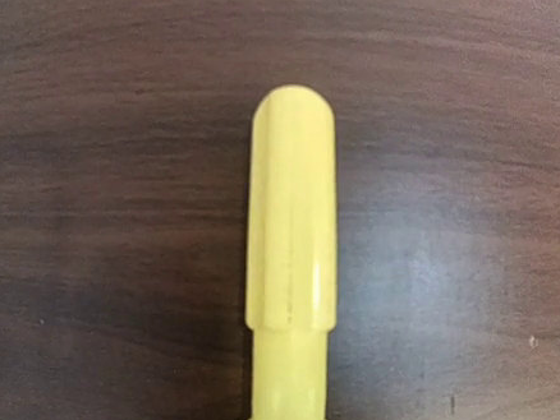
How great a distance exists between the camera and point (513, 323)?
0.10 metres

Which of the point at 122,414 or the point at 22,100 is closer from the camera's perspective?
the point at 122,414

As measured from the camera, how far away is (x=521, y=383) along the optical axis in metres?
0.10

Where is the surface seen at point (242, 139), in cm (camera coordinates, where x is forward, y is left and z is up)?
(11.2, 1.0, 1.9)

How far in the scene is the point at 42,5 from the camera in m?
0.13

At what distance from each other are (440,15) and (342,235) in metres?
0.08

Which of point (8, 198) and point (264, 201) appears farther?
point (8, 198)

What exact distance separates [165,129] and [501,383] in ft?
0.37

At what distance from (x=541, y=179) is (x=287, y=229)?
79mm

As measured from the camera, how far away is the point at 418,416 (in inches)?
3.72

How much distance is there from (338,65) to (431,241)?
0.06m

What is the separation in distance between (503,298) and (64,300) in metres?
0.12

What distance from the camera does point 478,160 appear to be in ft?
0.36

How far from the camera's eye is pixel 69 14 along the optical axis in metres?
0.13

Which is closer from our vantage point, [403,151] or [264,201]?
[264,201]

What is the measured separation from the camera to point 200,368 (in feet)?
0.32

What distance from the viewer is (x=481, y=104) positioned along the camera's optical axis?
0.12 metres

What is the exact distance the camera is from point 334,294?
87 mm

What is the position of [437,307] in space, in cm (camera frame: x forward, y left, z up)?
(10.1, -4.0, -2.4)

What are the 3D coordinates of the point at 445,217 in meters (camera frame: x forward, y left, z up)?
(0.107, -0.043, -0.002)

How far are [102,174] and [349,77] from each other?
0.241 feet
